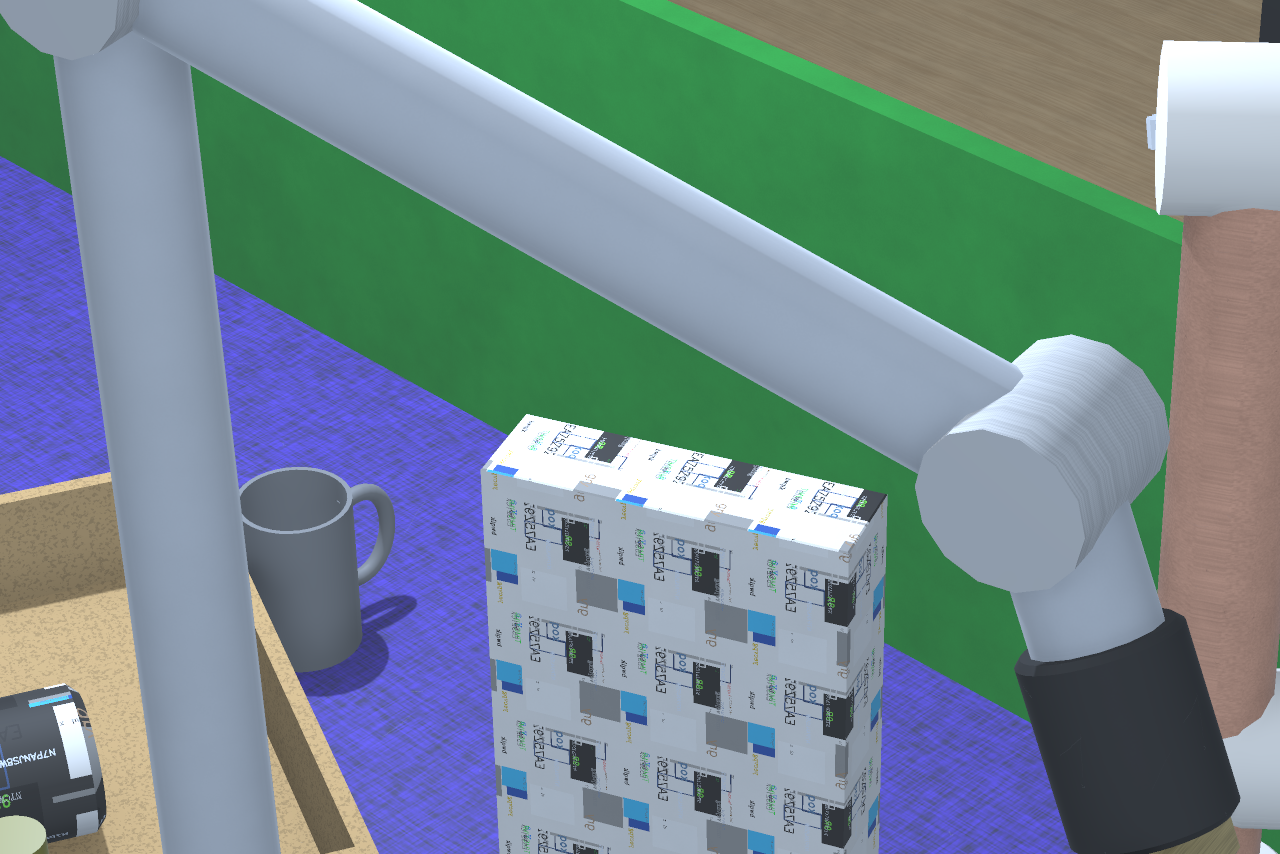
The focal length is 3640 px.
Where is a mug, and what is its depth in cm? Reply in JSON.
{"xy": [311, 559], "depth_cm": 210.4}
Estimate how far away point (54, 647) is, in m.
2.166
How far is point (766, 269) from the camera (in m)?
1.365
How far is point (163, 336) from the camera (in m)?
1.501
